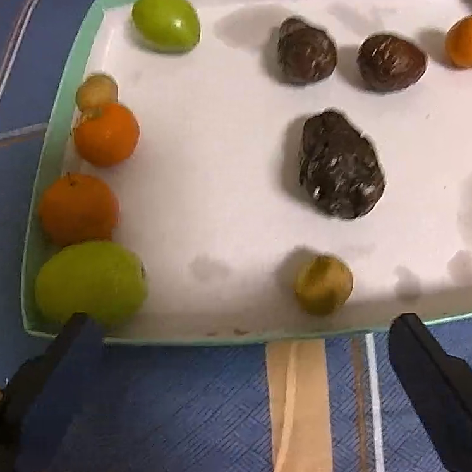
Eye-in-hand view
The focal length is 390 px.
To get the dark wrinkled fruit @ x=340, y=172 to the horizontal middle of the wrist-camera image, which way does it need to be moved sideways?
left
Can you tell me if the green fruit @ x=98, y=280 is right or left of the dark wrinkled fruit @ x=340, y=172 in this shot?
left
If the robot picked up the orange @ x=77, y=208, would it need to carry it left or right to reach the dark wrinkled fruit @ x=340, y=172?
right
